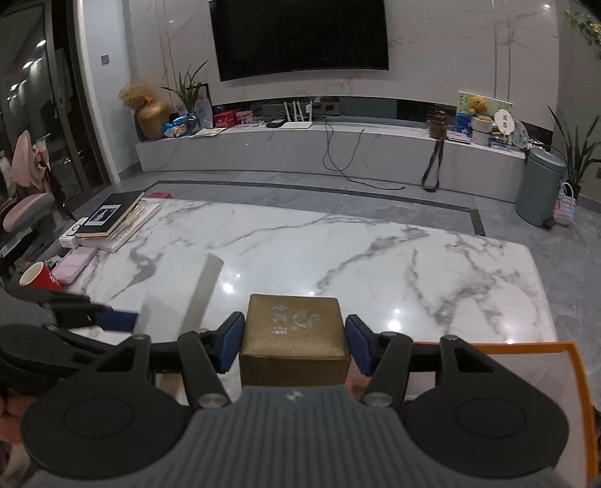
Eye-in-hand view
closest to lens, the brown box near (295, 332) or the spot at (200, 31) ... The brown box near (295, 332)
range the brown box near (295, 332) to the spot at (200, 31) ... 8.0 feet
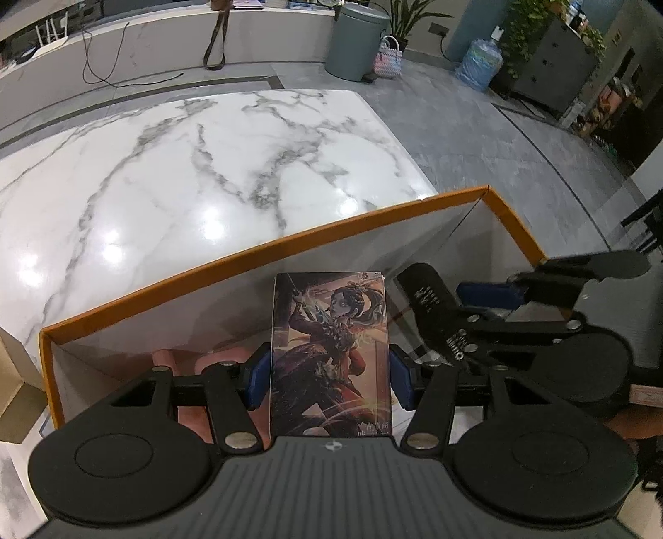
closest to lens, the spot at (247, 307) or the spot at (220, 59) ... The spot at (247, 307)
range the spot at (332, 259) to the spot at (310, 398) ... 0.3 feet
